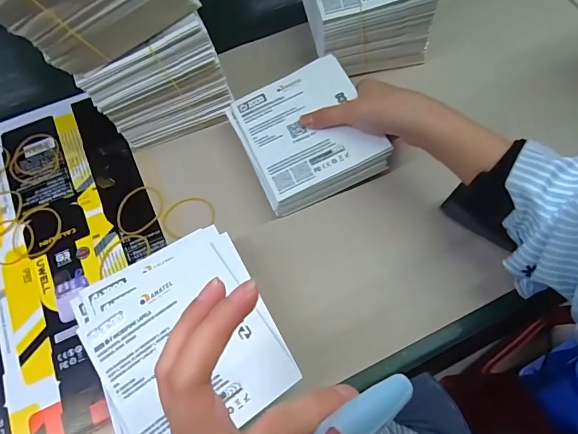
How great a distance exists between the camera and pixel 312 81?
391 mm

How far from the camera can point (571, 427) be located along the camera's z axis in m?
0.510

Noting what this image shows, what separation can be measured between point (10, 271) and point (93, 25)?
231 millimetres

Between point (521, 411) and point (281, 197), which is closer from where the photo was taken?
point (281, 197)

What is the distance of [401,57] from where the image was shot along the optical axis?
0.435 metres

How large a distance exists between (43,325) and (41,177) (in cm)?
15.0

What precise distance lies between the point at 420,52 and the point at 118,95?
0.313 m

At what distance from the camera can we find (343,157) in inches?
13.99

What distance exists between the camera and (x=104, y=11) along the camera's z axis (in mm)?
282

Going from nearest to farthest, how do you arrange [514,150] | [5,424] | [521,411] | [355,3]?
1. [514,150]
2. [5,424]
3. [355,3]
4. [521,411]

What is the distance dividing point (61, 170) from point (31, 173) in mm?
30

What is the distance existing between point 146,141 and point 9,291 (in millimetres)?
184

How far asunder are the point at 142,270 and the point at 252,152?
14.6 cm

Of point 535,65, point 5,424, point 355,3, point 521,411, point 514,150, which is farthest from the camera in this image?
point 521,411

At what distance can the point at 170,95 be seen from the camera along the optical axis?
1.204ft

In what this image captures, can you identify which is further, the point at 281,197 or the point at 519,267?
the point at 281,197

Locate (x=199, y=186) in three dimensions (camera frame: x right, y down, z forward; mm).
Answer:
(-89, -30, 398)

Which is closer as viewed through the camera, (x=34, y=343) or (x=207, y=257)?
(x=207, y=257)

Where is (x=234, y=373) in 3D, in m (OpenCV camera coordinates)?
(-0.037, 0.107, 0.272)

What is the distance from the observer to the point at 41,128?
0.425m

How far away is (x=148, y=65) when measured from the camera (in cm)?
33.6

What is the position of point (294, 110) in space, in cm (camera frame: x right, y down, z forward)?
(0.6, -10.1, 38.2)

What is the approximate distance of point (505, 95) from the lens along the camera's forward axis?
0.584 metres
